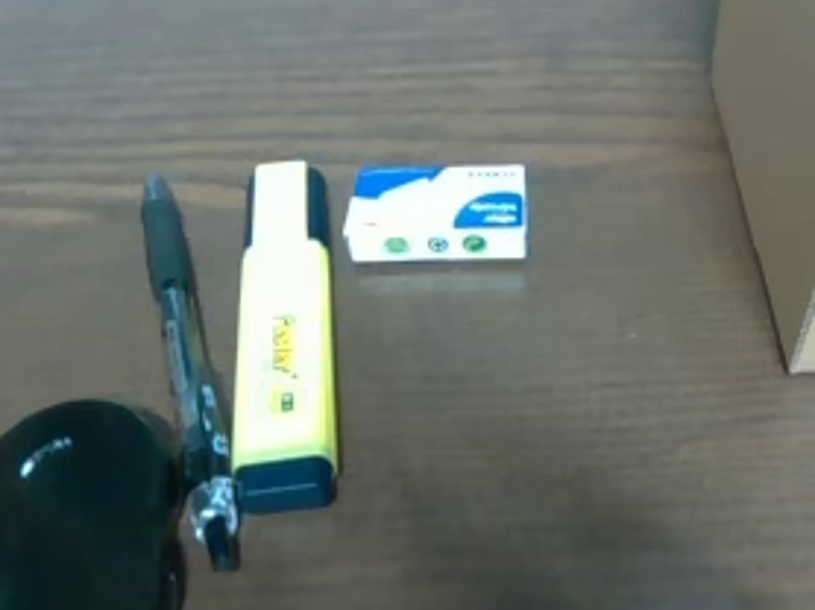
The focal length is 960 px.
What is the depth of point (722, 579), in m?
0.223
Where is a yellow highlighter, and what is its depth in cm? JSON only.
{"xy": [282, 344], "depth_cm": 25.0}
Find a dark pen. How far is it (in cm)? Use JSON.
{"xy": [212, 514], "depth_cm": 22.5}
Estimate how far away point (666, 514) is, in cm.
23.3
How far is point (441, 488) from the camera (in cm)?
24.0
